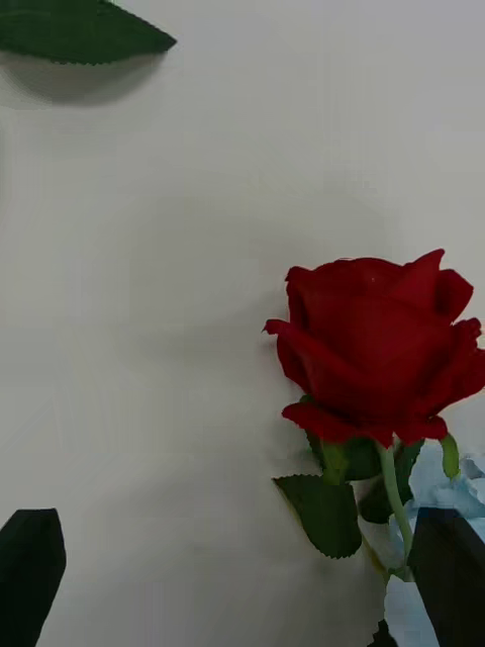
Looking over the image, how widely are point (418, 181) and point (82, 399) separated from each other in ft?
0.66

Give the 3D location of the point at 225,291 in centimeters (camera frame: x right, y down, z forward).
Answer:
(-0.7, -1.5, 18.4)

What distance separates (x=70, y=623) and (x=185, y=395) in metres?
0.11

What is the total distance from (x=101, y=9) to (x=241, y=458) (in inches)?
8.08

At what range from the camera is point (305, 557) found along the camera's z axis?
19.3 centimetres

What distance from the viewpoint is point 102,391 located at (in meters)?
0.17

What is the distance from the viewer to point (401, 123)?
0.682 feet

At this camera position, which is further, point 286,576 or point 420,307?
point 286,576

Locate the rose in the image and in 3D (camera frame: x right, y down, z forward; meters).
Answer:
(373, 344), at (0.042, 0.007, 0.126)

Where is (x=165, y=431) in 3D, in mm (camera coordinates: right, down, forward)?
(-33, 48, 176)

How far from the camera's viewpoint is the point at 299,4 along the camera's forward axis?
19.4 centimetres

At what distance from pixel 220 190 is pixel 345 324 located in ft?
0.31

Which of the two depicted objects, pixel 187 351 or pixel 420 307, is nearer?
pixel 420 307

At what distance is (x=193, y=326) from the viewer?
180 millimetres

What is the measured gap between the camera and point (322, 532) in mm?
184

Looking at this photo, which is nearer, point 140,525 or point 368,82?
point 140,525

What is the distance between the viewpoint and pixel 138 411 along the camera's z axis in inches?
6.84

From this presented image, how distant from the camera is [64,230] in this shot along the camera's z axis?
0.546ft
